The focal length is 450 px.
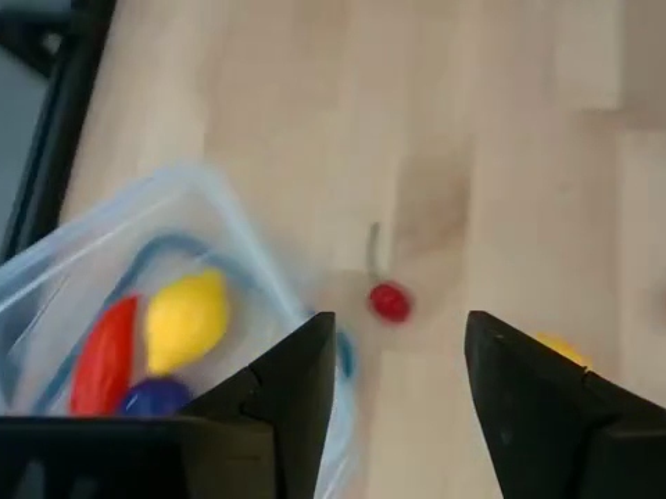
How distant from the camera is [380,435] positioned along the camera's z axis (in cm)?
25.8

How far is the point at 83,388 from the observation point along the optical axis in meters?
0.258

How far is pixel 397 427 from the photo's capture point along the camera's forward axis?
25.7 centimetres

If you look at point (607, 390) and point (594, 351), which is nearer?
point (607, 390)

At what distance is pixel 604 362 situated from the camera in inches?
9.66

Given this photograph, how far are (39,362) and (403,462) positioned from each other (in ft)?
0.763

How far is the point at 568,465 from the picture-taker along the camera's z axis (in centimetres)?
6.0

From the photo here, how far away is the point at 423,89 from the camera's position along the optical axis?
30.5cm

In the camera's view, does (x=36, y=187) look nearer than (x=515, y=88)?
No

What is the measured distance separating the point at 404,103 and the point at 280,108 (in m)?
0.087

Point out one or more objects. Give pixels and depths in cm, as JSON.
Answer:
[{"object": "tupperware", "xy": [83, 300], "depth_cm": 29.7}]

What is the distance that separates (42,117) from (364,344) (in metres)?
0.278

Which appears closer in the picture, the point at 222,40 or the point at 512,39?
the point at 512,39

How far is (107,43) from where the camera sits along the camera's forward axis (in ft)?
1.177

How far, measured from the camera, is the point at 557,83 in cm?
28.9

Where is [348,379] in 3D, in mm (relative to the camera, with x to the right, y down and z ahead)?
(10, 77, 265)

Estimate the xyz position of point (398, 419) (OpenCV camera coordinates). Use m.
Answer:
(0.039, 0.099, 0.258)

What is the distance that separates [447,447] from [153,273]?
0.690 ft
